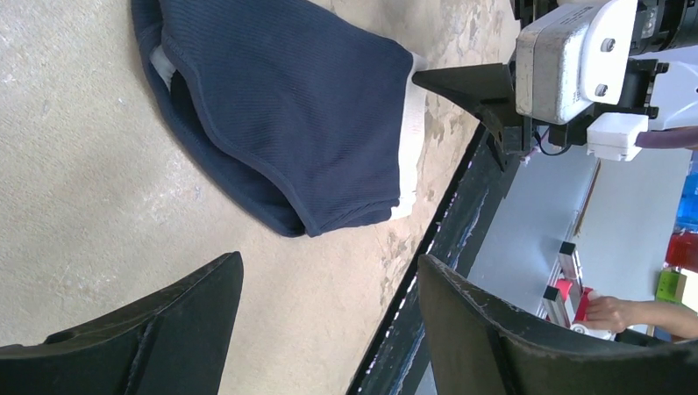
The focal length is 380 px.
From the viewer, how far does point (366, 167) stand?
298 mm

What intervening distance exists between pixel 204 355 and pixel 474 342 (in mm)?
73

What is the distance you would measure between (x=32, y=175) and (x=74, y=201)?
1.9 centimetres

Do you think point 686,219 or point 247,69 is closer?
point 247,69

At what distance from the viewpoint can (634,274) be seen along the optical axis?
2068mm

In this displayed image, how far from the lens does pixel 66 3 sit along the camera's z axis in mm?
156

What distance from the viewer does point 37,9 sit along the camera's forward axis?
0.490 feet

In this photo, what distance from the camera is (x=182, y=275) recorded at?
0.703ft

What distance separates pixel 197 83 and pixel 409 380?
1.268ft

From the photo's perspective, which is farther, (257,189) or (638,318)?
(638,318)

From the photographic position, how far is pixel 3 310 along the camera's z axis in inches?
6.23

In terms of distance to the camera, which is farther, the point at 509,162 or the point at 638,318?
the point at 638,318

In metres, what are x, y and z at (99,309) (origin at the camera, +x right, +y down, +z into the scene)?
(-0.124, 0.055, 0.186)

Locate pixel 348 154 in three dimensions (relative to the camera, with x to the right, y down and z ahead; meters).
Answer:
(0.000, -0.032, 0.281)

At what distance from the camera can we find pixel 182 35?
17.9cm

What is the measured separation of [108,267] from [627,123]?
255 millimetres

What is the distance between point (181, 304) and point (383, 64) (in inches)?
9.69

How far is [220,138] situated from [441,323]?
15.0 centimetres

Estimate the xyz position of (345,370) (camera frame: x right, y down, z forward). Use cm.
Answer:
(-0.4, 16.0, 34.8)

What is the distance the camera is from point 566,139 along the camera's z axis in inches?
7.00

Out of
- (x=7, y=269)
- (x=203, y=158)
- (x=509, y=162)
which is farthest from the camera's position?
(x=509, y=162)

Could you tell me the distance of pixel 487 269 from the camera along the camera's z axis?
0.54m

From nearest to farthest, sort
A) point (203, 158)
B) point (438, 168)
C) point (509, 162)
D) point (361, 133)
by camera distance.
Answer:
point (203, 158) → point (361, 133) → point (438, 168) → point (509, 162)
